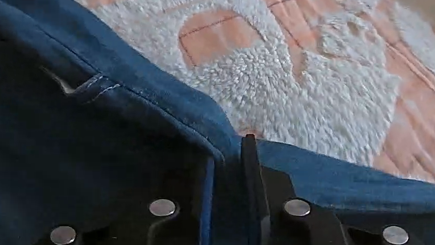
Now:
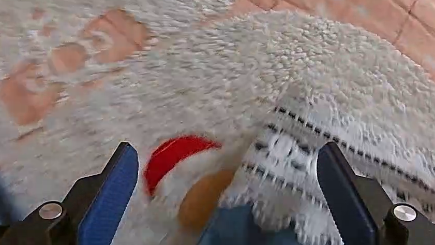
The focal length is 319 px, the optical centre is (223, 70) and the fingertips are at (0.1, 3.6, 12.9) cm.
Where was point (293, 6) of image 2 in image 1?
[425, 172]
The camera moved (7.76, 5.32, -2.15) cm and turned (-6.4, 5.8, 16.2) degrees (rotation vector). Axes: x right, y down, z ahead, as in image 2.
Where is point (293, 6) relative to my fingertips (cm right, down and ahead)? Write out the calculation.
Same point in image 1: (425, 172)
Lens distortion: too large to triangulate
Depth ≈ 20.7 cm
Right of the camera ≈ 4.7 cm
Down from the camera ≈ -4.3 cm
Offset = (right, down, depth) − fingertips = (4.7, -4.3, 20.7) − (0.1, 3.6, 12.9) = (4.6, -7.9, 7.8) cm
Between the fingers? no
